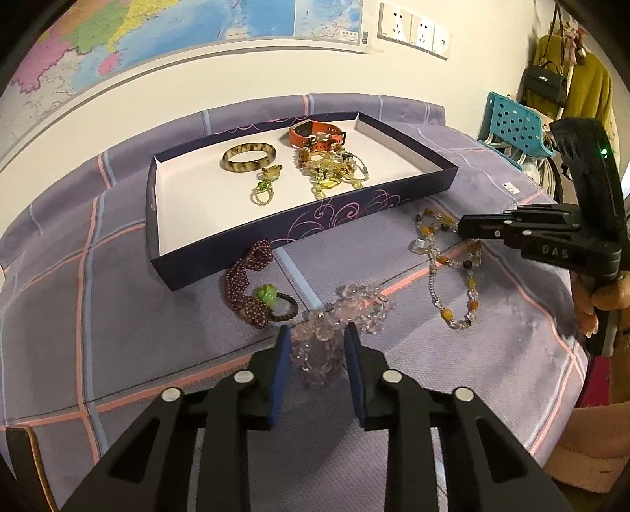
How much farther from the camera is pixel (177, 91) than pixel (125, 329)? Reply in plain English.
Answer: Compared with pixel (125, 329), pixel (177, 91) is farther from the lens by 113 mm.
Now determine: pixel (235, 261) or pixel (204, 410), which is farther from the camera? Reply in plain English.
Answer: Depth comparison of pixel (235, 261) and pixel (204, 410): the farther is pixel (235, 261).
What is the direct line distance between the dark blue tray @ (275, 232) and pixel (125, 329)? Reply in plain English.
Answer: Measured point to point, the dark blue tray @ (275, 232) and pixel (125, 329) are 124 mm apart.
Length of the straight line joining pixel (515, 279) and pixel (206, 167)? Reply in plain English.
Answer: From pixel (515, 279) to pixel (206, 167) it is 337 mm.
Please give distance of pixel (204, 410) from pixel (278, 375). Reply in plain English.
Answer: Measured in 3D, the distance from pixel (204, 410) to pixel (278, 375) is 30 mm.
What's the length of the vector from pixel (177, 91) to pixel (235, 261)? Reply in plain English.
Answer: A string stretched from pixel (177, 91) to pixel (235, 261) would measure 304 mm.
